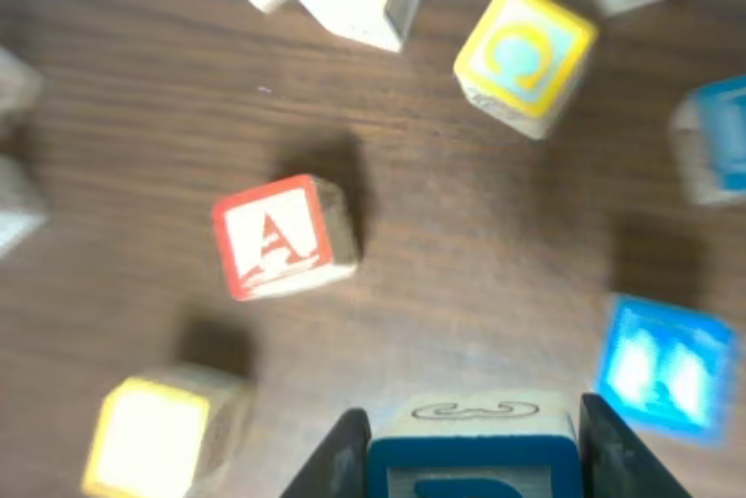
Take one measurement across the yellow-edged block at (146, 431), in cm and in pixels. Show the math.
Real span ≈ 4.0 cm
Edge pixels: (100, 416), (228, 459)
Apparent span = √((228 − 100)² + (459 − 416)²) = 135 px
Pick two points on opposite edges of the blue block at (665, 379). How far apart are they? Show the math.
Real span ≈ 3.2 cm
Edge pixels: (654, 428), (682, 309)
Apparent span = √((682 − 654)² + (428 − 309)²) = 122 px
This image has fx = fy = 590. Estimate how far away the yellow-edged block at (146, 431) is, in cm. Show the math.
Depth = focal length × real span ÷ apparent span = 590 × 4.0 ÷ 135 = 17.5 cm
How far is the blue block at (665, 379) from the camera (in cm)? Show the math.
Depth = focal length × real span ÷ apparent span = 590 × 3.2 ÷ 122 = 15.5 cm
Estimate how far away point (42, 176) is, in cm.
21.8
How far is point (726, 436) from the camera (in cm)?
18.1
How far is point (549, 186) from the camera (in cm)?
19.3
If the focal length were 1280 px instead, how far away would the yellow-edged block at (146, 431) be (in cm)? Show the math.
Depth = focal length × real span ÷ apparent span = 1280 × 4.0 ÷ 135 = 37.9 cm
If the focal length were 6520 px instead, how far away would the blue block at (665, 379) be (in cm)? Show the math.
Depth = focal length × real span ÷ apparent span = 6520 × 3.2 ÷ 122 = 171.0 cm
